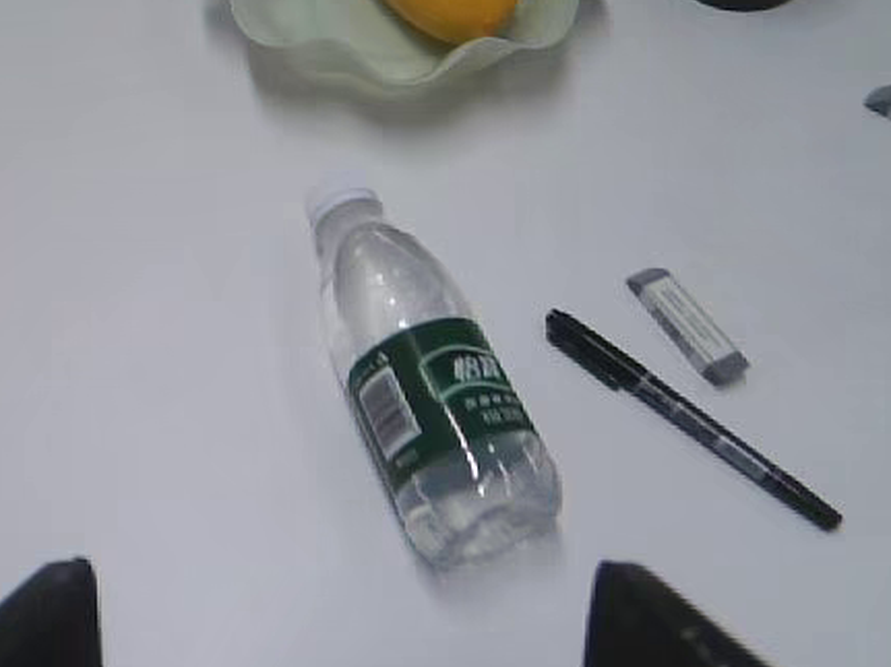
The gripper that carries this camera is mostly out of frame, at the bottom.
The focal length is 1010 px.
Operator: how much further forward from the jaw tips to the bottle
(Unit: cm)
Robot: 22.2 cm in the pointing direction.
Operator: From the wrist camera view, is the bottle on the gripper's left side?
Robot: no
